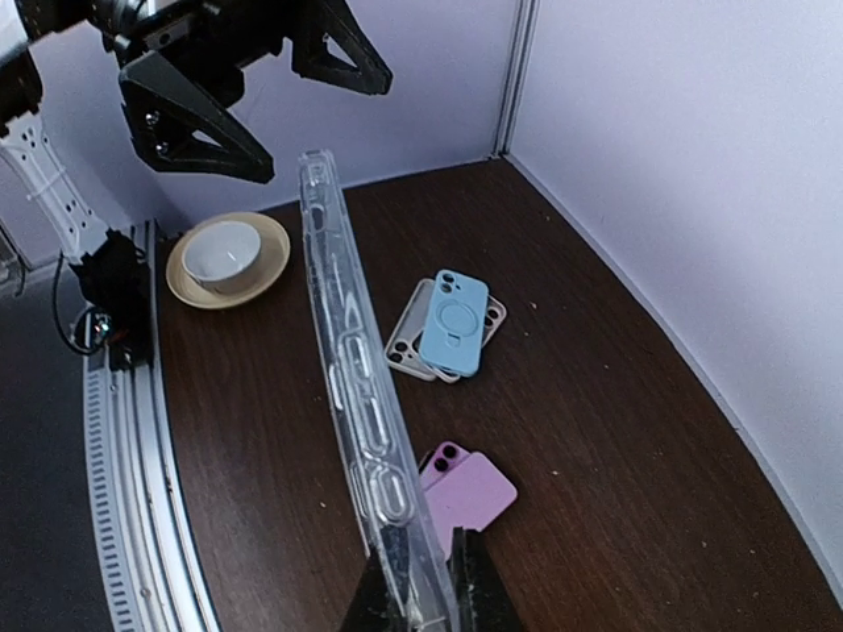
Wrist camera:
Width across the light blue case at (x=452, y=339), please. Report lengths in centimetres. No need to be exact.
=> ~7 centimetres.
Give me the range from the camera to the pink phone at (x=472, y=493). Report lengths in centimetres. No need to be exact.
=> ~43 centimetres.
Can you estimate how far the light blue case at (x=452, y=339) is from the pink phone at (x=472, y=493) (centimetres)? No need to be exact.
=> ~19 centimetres.
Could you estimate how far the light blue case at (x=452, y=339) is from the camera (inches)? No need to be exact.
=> ~21 inches.
